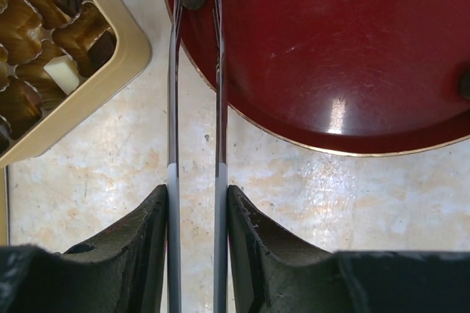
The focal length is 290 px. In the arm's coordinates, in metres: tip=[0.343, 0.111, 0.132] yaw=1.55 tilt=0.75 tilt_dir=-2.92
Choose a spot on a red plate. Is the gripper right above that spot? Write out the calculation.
Red plate: at (360, 55)
Spot straight below the gripper: (230, 156)
Error right in the picture ≈ 0.099 m
Error up in the picture ≈ 0.082 m
Picture right, in the arm's axes = (cos(yaw), sin(yaw)) = (cos(1.55), sin(1.55)) = (0.021, 1.000)
Picture up, in the arm's axes = (-sin(yaw), cos(yaw)) = (-1.000, 0.021)
Move = error right × picture right + error up × picture up = 0.099 × (0.021, 1.000) + 0.082 × (-1.000, 0.021) = (-0.080, 0.101) m
Goal = tip + move = (0.343, 0.111) + (-0.080, 0.101) = (0.263, 0.212) m
Length of the move = √((-0.080)² + 0.101²) = 0.129 m
Lined up (within 0.02 m)? 0.129 ≥ 0.02, so no
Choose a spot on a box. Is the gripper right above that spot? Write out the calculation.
Box: at (130, 51)
Spot straight below the gripper: (230, 156)
Error right in the picture ≈ -0.071 m
Error up in the picture ≈ 0.084 m
Picture right, in the arm's axes = (cos(yaw), sin(yaw)) = (cos(1.55), sin(1.55)) = (0.021, 1.000)
Picture up, in the arm's axes = (-sin(yaw), cos(yaw)) = (-1.000, 0.021)
Move = error right × picture right + error up × picture up = -0.071 × (0.021, 1.000) + 0.084 × (-1.000, 0.021) = (-0.085, -0.069) m
Goal = tip + move = (0.343, 0.111) + (-0.085, -0.069) = (0.258, 0.042) m
Length of the move = √((-0.085)² + (-0.069)²) = 0.109 m
Lined up (within 0.02 m)? 0.109 ≥ 0.02, so no
